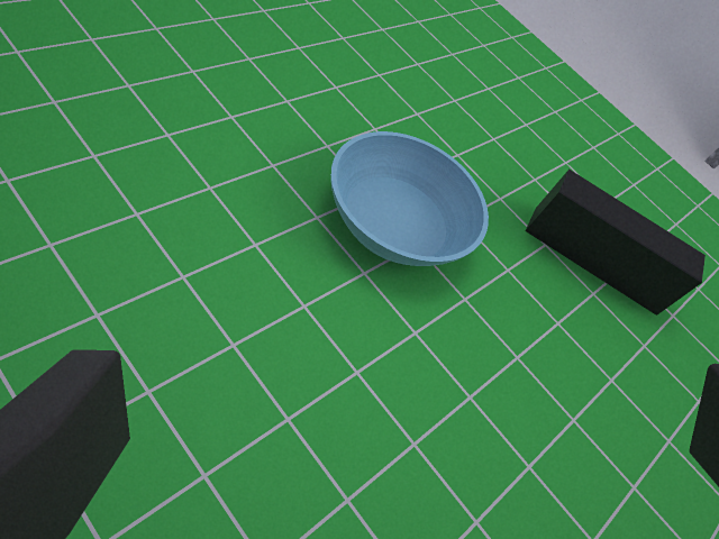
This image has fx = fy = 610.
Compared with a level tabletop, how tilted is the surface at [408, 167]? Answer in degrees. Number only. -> 54
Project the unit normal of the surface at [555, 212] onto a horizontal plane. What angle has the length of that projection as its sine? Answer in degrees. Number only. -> 90
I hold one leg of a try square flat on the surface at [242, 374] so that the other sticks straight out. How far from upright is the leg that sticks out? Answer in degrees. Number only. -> 0
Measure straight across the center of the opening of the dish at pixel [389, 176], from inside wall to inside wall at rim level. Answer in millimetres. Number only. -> 111
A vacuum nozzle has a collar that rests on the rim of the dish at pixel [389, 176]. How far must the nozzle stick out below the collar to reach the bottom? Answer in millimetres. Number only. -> 28
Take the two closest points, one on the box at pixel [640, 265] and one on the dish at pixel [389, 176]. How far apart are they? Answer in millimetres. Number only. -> 55
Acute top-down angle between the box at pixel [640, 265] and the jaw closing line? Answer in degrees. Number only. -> 27
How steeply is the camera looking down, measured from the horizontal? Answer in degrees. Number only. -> 50
